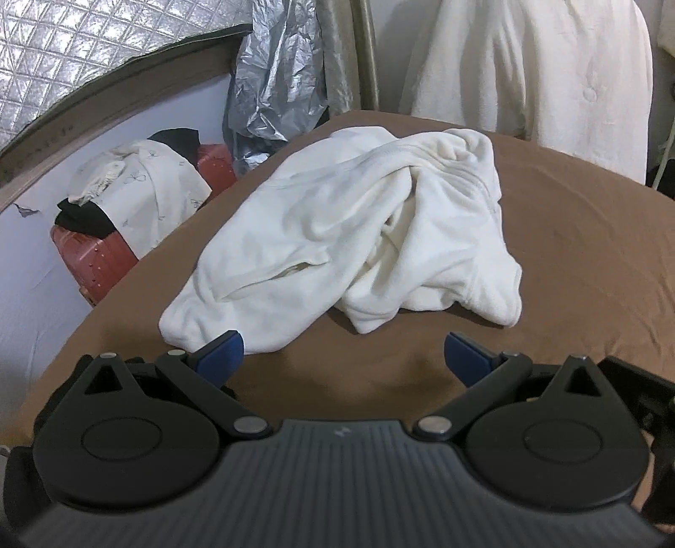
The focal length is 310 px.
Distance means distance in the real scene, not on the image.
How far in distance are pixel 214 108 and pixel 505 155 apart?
888 mm

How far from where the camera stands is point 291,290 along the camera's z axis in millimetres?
351

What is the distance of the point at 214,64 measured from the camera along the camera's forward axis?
31.68 inches

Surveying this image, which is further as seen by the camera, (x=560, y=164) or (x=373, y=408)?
(x=560, y=164)

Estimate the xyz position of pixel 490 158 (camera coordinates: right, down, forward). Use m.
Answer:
(0.209, -0.160, 0.388)

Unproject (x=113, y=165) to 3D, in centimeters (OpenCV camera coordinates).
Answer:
(-44.2, -21.0, 47.1)

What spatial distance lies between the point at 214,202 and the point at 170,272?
0.609ft

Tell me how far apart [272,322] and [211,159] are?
454mm

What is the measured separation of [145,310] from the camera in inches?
15.49

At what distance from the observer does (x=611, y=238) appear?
1.386ft

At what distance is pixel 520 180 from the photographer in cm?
55.0

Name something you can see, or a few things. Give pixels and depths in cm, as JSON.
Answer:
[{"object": "bed", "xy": [591, 252], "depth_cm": 40.5}, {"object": "red suitcase", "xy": [97, 257], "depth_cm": 42.4}, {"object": "white fleece jacket", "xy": [359, 235], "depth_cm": 36.5}]

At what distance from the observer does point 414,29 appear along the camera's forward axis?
106.5 centimetres

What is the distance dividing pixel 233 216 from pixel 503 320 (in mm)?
381

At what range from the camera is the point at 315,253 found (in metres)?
0.375

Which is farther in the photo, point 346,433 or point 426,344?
point 426,344

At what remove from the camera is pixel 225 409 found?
0.225 feet

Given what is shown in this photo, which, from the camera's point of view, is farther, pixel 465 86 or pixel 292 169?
pixel 465 86
